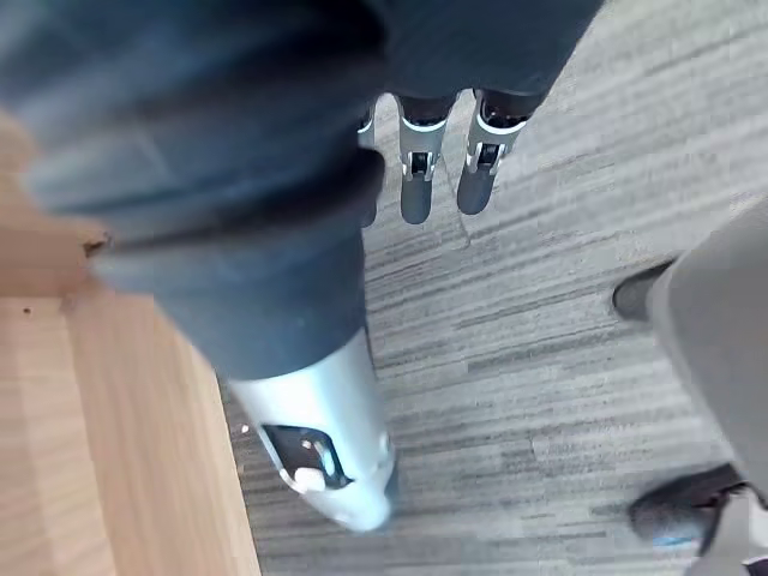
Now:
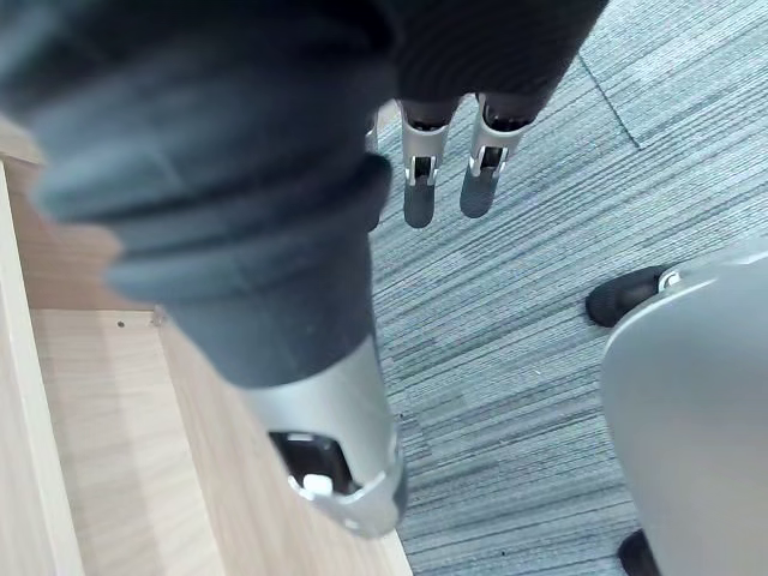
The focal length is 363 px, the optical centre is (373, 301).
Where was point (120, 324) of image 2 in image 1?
[26, 311]
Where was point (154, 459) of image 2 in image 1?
[47, 437]
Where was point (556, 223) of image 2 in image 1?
[398, 295]
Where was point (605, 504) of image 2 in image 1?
[396, 529]
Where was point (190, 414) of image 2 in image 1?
[88, 399]
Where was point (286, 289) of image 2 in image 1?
on the gripper
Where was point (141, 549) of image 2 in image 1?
[26, 512]
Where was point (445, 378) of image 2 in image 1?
hidden
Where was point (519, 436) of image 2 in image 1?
hidden
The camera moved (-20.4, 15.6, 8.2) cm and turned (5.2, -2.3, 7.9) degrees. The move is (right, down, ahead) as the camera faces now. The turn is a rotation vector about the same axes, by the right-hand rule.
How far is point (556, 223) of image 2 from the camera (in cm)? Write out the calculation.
Same point in image 1: (398, 295)
Lens distortion: small
Corrected for the turn = (398, 295) rotated by (-5.2, 2.3, -7.9) degrees = (414, 324)
Shift in x = 414 - 556 = -142 px
Pixels from centre = 414 - 373 = 41 px
Depth = (focal length * move right - pixels from centre * move ahead) / shift = (363 * (-20.4) - 41 * 8.2) / (-142) = (-7405.2 - 336.2) / (-142) = -7741.4 / (-142) = 54.5 cm
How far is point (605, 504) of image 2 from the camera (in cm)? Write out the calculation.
Same point in image 1: (396, 529)
Lens distortion: small
Corrected for the turn = (396, 529) rotated by (-5.2, 2.3, -7.9) degrees = (448, 572)
Shift in x = 448 - 605 = -157 px
Pixels from centre = 448 - 373 = 75 px
Depth = (focal length * move right - pixels from centre * move ahead) / shift = (363 * (-20.4) - 75 * 8.2) / (-157) = (-7405.2 - 615) / (-157) = -8020.2 / (-157) = 51.1 cm
